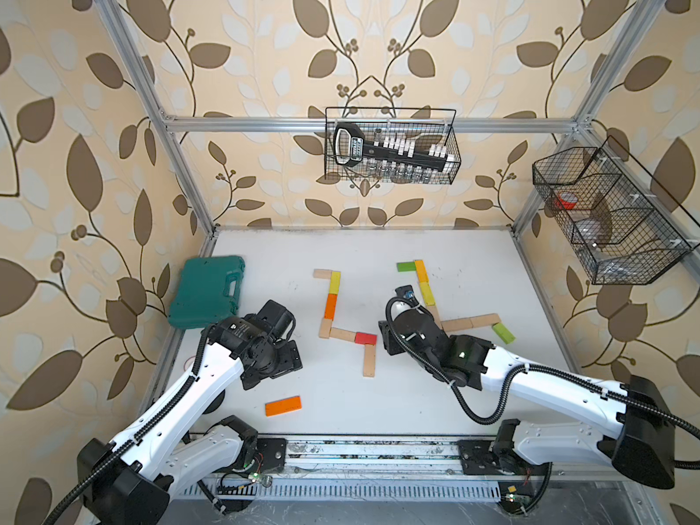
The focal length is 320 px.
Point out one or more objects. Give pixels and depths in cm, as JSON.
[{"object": "orange-yellow block", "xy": [420, 266], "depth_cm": 110.1}, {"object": "wooden block pair", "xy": [339, 333], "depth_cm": 94.5}, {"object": "orange block", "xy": [292, 404], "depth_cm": 83.0}]
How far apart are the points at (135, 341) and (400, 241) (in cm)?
88.2
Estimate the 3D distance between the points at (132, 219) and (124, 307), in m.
0.227
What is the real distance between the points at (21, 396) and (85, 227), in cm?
33.1
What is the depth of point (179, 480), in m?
0.479
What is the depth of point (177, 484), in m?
0.478
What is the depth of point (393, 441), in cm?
78.1
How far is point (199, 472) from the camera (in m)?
0.540
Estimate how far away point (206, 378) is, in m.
0.474
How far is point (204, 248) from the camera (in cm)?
123.3
